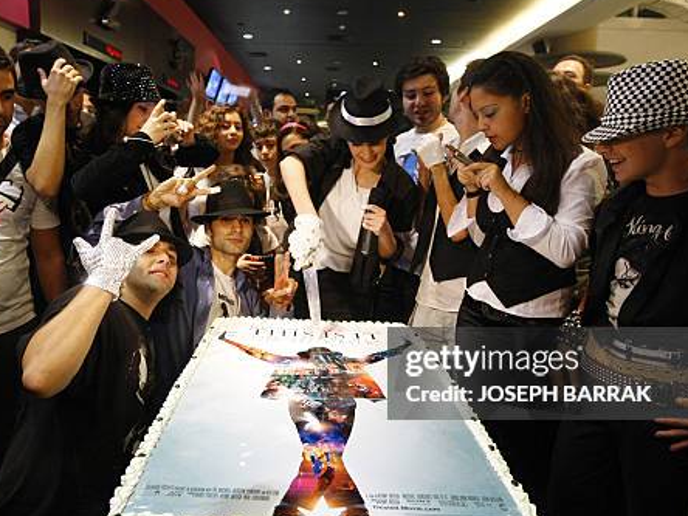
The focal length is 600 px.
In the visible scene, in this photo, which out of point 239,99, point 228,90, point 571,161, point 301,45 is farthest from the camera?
point 301,45

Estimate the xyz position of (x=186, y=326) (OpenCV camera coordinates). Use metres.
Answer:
(-0.48, 0.21, 1.78)

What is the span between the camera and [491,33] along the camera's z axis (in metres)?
8.68

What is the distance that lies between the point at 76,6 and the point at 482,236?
135 inches

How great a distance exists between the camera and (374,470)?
1051 mm

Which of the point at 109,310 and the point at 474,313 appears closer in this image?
the point at 109,310

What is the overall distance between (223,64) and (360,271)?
8.77 meters

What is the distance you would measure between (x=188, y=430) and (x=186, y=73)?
7.13 metres

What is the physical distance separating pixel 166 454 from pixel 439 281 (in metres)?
1.29

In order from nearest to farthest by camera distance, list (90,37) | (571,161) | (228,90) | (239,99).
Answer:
1. (571,161)
2. (239,99)
3. (90,37)
4. (228,90)

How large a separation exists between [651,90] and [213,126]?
5.88 feet

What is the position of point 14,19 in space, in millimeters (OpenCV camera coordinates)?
(-1100, -798, 1945)

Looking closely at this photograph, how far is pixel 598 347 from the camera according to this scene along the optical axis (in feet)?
5.01

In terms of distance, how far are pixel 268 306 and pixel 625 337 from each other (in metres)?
1.26

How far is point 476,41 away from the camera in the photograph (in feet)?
30.1

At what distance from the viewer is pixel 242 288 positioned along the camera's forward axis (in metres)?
2.17

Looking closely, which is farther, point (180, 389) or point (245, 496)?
point (180, 389)

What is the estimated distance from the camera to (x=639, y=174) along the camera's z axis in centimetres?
148

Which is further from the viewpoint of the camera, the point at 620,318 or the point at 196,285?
the point at 196,285

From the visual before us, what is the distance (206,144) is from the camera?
7.81 ft

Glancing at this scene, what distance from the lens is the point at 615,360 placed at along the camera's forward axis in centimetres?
147

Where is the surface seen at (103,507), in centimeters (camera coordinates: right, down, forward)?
(-52, 54, 124)

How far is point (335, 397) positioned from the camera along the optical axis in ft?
4.30
